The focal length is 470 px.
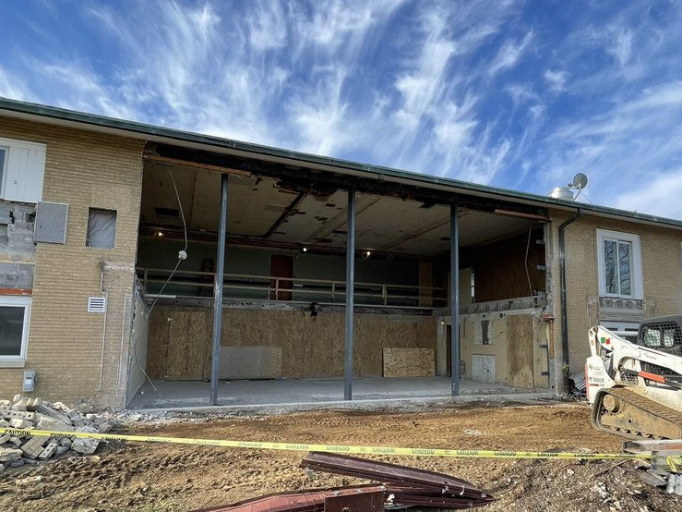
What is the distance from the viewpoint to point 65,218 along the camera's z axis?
439 inches

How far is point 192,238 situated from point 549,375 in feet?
52.5

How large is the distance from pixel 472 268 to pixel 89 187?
1667cm

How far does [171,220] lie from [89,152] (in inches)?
341

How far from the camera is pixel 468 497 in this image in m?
4.82

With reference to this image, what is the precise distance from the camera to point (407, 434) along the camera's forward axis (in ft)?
29.6

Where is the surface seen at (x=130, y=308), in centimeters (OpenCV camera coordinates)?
(-493, 128, 1135)

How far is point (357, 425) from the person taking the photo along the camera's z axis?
10.1 metres

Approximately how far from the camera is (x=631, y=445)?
610 centimetres

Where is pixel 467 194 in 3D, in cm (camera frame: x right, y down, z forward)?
(407, -191, 1502)

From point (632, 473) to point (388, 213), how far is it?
13.0 metres

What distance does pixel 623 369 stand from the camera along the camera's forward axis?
8.47 meters

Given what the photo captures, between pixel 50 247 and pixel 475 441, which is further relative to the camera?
pixel 50 247

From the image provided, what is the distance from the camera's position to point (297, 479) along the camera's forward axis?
564 centimetres

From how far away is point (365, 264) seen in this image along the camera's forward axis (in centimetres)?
2469

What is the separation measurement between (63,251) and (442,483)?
32.7 ft

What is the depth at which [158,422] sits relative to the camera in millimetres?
10132

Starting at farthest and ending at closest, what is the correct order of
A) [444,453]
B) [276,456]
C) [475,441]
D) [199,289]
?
[199,289], [475,441], [276,456], [444,453]

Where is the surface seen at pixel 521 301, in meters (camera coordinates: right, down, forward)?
(6.72, 1.73, 17.00)

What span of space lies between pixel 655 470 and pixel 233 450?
6.00 meters

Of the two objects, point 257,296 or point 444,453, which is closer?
point 444,453

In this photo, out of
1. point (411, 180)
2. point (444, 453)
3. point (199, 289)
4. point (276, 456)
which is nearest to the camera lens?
point (444, 453)

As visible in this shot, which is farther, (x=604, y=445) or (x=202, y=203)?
(x=202, y=203)
